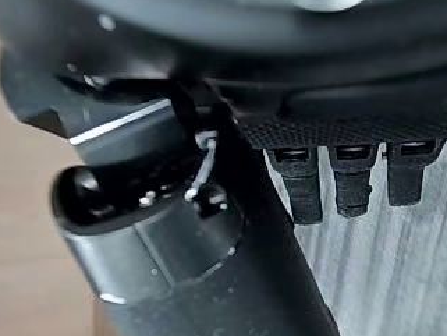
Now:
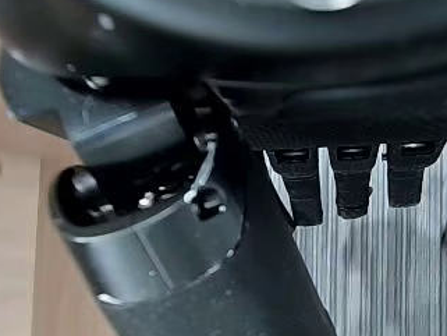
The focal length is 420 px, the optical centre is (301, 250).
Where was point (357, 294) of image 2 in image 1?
hidden
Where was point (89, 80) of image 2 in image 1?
on the gripper
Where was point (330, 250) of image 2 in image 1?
hidden
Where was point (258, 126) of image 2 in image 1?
on the gripper
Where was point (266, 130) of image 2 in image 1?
on the gripper
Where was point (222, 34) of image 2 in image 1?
on the gripper
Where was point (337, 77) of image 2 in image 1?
on the gripper
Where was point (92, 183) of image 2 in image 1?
on the gripper
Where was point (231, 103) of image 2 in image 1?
on the gripper
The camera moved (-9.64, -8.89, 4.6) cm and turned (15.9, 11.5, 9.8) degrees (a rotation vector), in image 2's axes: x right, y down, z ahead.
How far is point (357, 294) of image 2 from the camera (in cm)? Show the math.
Same point in image 1: hidden, so can't triangulate
Estimated depth ~ 62.9 cm
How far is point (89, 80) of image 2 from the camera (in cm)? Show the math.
Same point in image 1: it moves with the camera, so can't triangulate
Estimated depth ~ 5.8 cm
